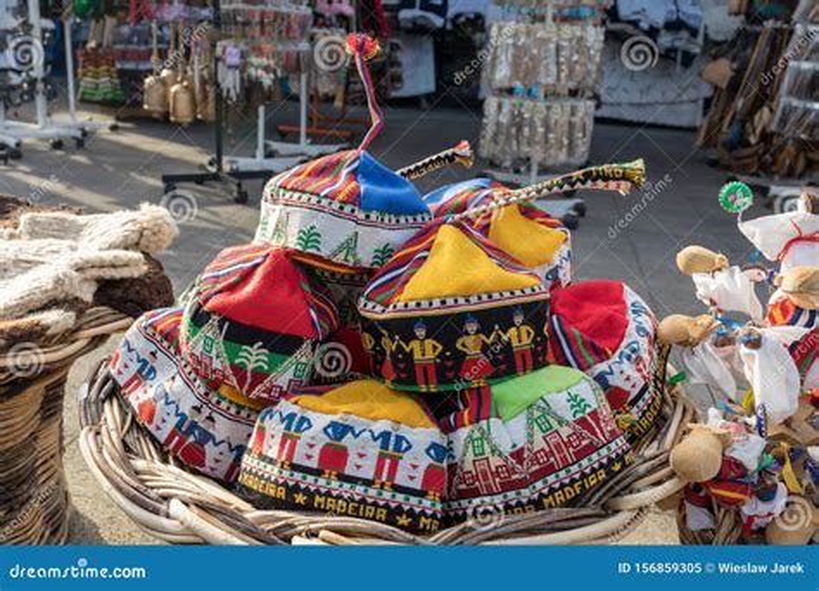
> Is the woven straw basket seen at (x=241, y=521) more distant from the camera than 2.5 m?
No
> How far does the camera sit from the stack of traditional hats seen at (x=398, y=351), in metres?
Depth: 1.34 m.
> Estimate depth: the colorful knitted hat seen at (x=344, y=199). (in metres)
1.40 m.
> Range to the point at (x=194, y=460), in metres?
Its depth is about 1.42 m.
> I'd like the distance from the camera to the point at (x=533, y=379). (in metres)
1.35 m, roughly.
